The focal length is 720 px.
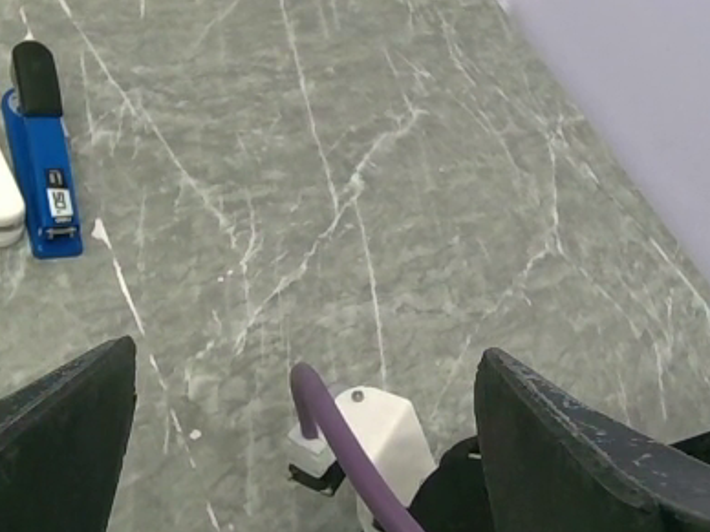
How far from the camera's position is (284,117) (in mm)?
647

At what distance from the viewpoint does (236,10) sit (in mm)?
706

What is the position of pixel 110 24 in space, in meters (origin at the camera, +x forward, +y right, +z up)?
(0.623, -0.215, 0.212)

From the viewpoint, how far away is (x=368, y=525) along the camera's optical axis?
31.8 cm

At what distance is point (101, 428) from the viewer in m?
0.126

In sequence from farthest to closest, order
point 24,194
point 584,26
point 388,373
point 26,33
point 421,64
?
point 584,26 > point 421,64 > point 26,33 > point 388,373 > point 24,194

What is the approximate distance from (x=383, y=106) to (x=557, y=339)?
0.280 meters

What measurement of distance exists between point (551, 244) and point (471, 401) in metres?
0.220

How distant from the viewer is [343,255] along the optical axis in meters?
0.582

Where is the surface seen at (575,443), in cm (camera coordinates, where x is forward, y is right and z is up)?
(9.3, 2.8, -2.3)

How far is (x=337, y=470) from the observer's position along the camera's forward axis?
1.058 feet

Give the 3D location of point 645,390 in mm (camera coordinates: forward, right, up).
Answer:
(638, 257, -110)

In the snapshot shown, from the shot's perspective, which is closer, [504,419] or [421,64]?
[504,419]

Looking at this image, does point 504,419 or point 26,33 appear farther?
point 26,33

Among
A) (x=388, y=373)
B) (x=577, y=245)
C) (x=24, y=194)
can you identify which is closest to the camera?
(x=24, y=194)

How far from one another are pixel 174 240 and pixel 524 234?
1.117ft

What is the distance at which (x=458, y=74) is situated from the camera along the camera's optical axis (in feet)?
2.637

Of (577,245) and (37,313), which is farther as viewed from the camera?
(577,245)

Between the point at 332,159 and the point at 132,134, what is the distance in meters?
0.174

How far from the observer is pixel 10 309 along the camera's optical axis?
0.441 meters

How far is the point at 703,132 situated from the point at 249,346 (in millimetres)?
576

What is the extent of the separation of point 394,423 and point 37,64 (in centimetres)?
35.2

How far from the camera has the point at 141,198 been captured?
0.532 meters
